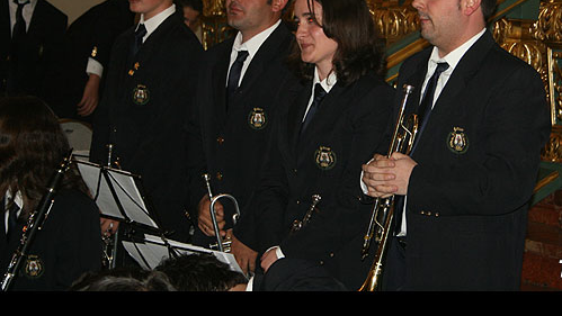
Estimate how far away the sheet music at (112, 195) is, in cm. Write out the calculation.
Edge pixels: (77, 161), (157, 229)
Actual size ≈ 40.2 cm
Size in pixels = √((157 - 77)² + (229 - 161)²) = 105 px
Focal length ≈ 1010 px
Depth = focal length × actual size / size in pixels = 1010 × 40.2 / 105 = 386.7 cm
